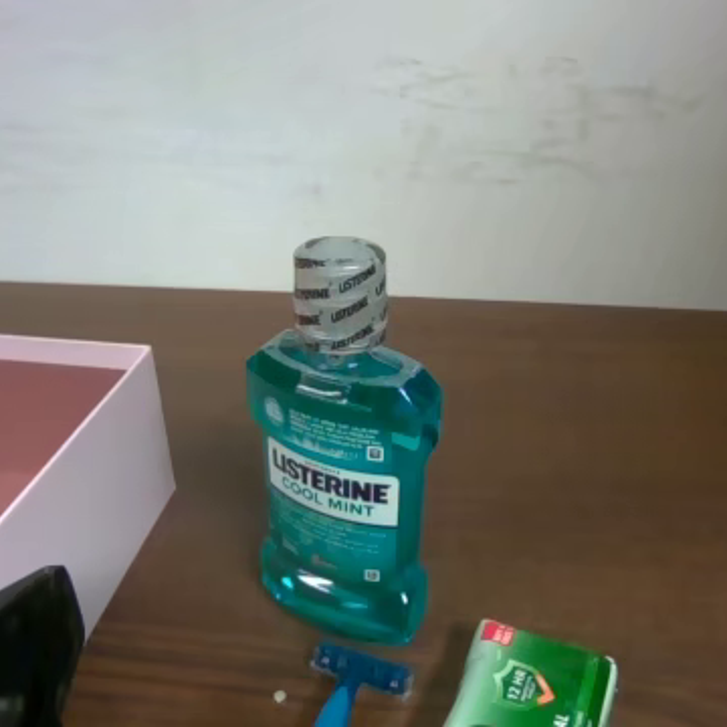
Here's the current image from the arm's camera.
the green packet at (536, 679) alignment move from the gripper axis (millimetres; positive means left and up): (-53, -140)
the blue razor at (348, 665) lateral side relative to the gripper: left
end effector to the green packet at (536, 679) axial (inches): 4.0
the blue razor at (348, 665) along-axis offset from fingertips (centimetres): 12.2
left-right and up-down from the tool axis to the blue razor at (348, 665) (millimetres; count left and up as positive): (20, -155)
